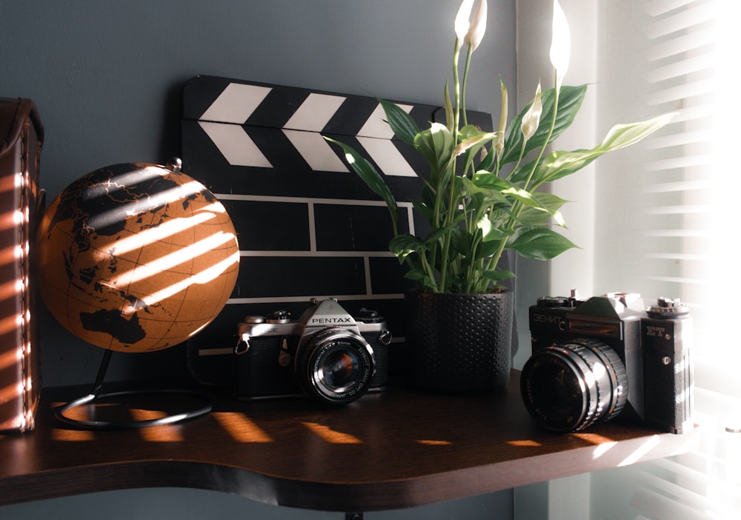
Query: To pick up the camera lens @ (574,384), how wide is it across? (in centimetres) Spell it out.
Result: seven centimetres
Query: Given the globe stand @ (130,424) and the black plant pot @ (459,340), return the one farther from the camera.
Result: the black plant pot
Query: Distance between the globe stand @ (130,424) and the black plant pot @ (459,340) please
(in centimetres) Spell it out.
Result: twenty-nine centimetres
Query: What would you say the width of the globe @ (136,257) is? (in centimetres) Spell it out.
Result: fifteen centimetres
Query: More than 20 centimetres wide: is that true of the black plant pot @ (459,340)? Return a boolean.
Result: false
